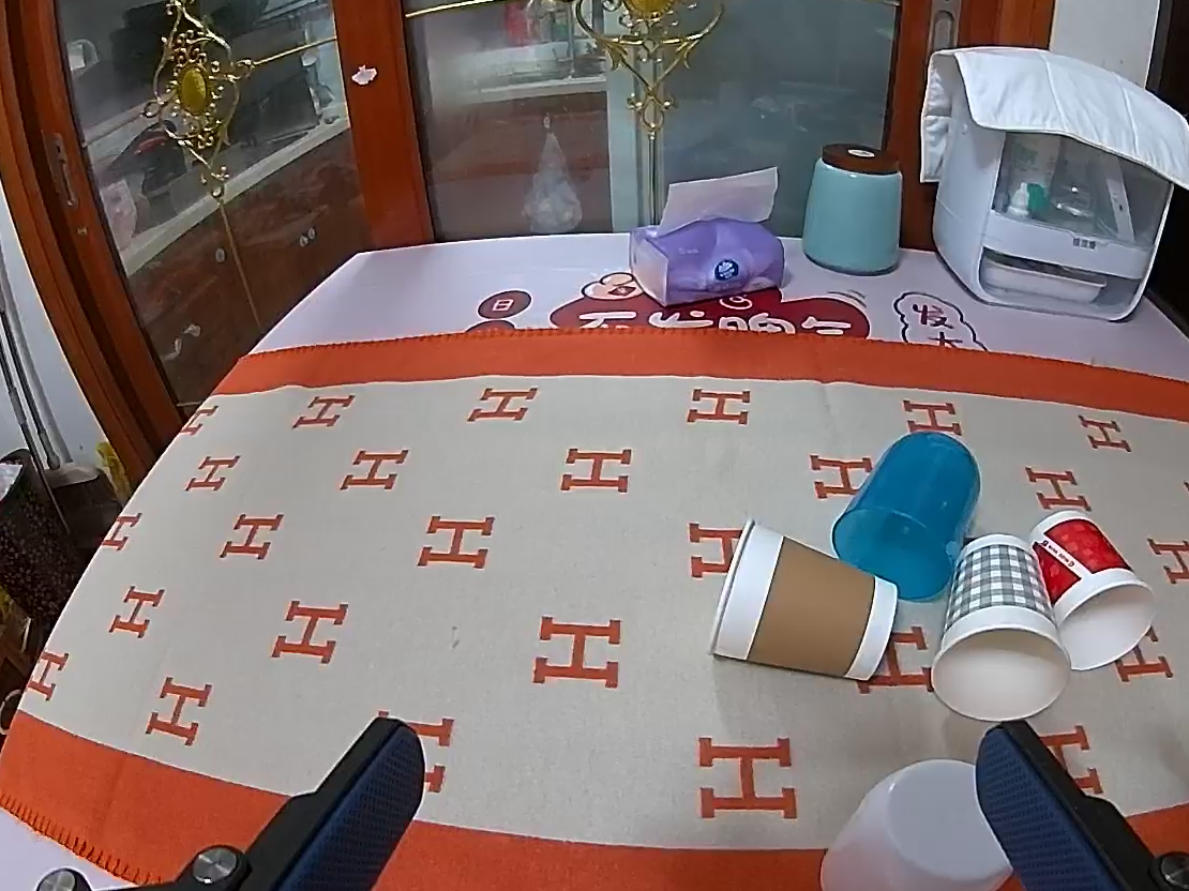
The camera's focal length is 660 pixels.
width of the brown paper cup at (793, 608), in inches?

About 2.3 inches

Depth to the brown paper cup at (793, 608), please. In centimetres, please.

About 30.4 centimetres

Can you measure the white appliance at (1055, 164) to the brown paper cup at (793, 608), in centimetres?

About 59.1 centimetres

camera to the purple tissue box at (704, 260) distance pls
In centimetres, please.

About 59.4 centimetres

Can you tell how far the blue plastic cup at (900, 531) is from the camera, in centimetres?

About 34.3 centimetres

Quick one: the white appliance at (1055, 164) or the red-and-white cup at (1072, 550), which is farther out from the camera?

The white appliance

